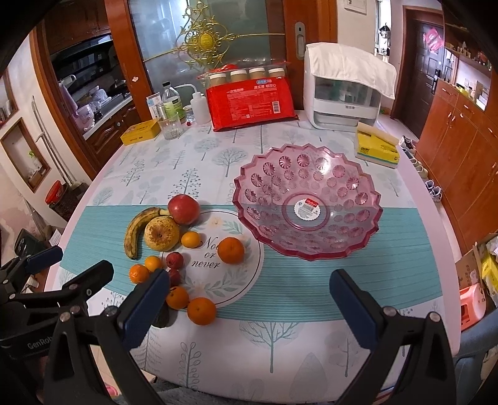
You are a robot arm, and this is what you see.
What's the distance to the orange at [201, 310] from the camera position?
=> It's about 25.1cm away.
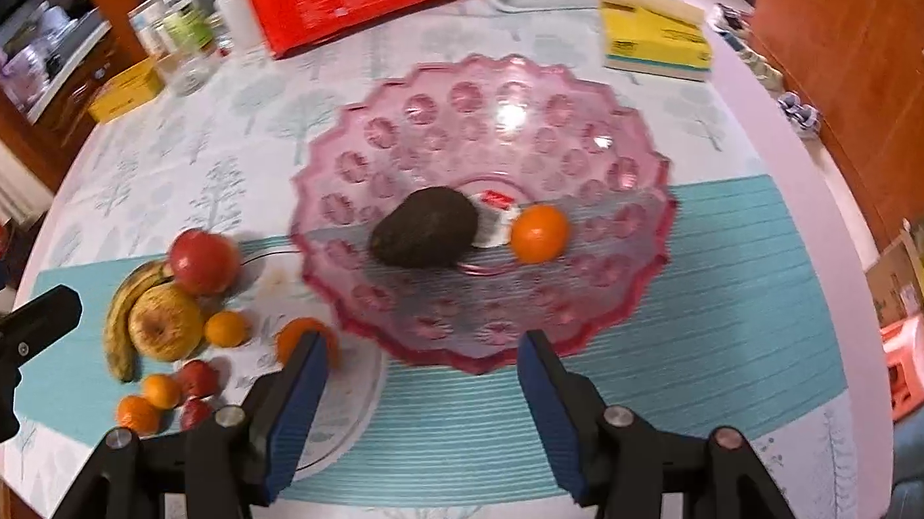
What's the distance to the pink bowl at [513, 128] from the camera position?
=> It's about 34.8cm away.
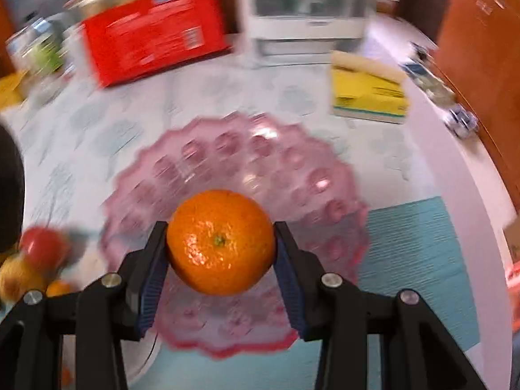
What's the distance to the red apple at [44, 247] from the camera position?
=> It's about 26.6cm away.
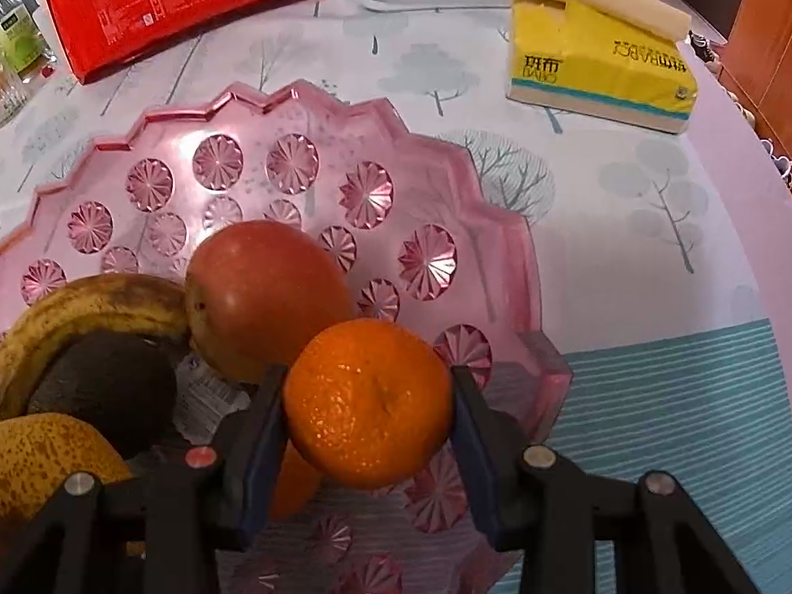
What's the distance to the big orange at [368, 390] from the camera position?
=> It's about 9.3cm away.
